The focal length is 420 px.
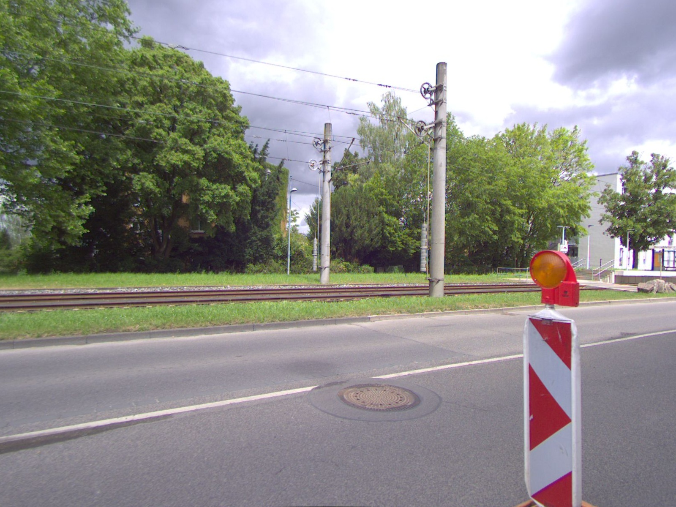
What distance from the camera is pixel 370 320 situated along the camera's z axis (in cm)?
978

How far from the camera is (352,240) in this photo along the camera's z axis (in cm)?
4044

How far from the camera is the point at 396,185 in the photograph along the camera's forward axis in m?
44.1

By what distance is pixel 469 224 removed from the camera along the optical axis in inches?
1788

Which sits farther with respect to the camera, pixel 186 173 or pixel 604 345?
pixel 186 173

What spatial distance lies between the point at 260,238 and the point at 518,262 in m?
35.1

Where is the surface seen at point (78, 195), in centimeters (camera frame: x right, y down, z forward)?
(-1580, -339, 2504)

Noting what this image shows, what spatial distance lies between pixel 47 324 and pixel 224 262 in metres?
25.9

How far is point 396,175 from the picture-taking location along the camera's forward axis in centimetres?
4289

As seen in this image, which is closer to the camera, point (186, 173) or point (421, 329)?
point (421, 329)

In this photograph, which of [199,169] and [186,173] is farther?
[199,169]

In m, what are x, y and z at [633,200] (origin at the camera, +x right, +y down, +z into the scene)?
(33.33, -5.73, 47.50)

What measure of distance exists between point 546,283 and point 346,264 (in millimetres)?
16526

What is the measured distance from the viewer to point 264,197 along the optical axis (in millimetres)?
32130

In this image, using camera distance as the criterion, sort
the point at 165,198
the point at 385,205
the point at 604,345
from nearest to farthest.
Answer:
1. the point at 604,345
2. the point at 165,198
3. the point at 385,205

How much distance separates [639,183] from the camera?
4599cm

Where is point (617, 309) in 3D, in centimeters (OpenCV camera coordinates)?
(876, 170, 1321)

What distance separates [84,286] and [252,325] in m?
11.0

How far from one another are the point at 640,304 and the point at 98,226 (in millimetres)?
29368

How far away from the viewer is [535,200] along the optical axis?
44.6m

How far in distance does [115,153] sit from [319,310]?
705 inches

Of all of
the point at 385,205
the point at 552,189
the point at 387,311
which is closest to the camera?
the point at 387,311

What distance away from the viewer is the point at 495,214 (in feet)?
144
